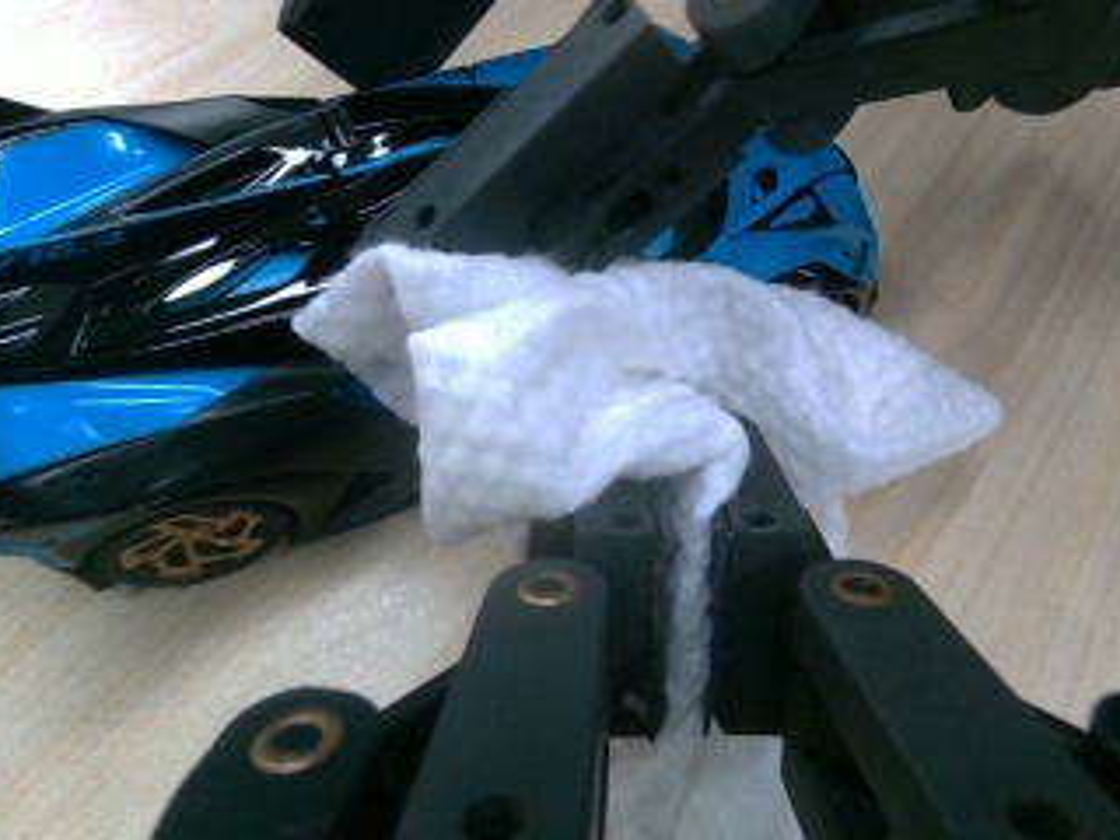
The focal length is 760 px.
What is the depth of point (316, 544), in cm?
10.7
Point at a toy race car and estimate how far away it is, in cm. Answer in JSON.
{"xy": [106, 428], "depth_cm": 8.2}
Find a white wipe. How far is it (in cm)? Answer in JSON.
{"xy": [568, 379], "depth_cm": 7.1}
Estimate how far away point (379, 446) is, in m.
0.097
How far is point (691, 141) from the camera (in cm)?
7.4
